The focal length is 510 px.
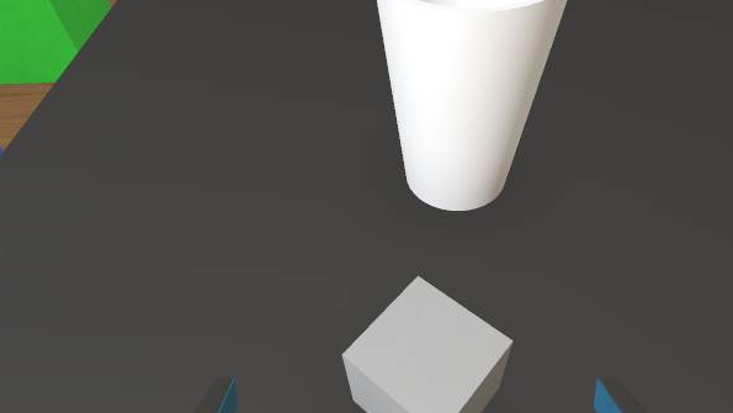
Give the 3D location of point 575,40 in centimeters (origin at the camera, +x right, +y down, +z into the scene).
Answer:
(14.5, -11.5, 34.9)

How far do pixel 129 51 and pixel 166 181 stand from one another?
153 millimetres

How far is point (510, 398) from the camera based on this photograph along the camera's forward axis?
0.193 m

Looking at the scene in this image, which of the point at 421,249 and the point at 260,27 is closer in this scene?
the point at 421,249

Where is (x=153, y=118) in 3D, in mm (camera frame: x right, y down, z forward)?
(-134, -55, 324)

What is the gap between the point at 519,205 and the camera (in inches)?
10.07

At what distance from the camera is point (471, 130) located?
0.209 metres

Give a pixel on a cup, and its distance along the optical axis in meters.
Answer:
[465, 78], 0.187 meters

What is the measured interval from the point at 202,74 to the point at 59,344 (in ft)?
0.655

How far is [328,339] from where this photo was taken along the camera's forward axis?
0.215 m

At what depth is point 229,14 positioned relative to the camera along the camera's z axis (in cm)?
40.7

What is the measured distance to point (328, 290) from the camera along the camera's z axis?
0.231 m

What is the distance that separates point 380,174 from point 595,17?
0.713 feet

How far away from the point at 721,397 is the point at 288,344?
167 millimetres

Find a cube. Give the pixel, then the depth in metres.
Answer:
(426, 361), 0.164 metres

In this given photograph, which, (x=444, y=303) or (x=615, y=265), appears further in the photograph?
(x=615, y=265)

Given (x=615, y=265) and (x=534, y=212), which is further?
(x=534, y=212)

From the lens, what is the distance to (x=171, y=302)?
9.19 inches

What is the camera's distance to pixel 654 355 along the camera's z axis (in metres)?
0.200
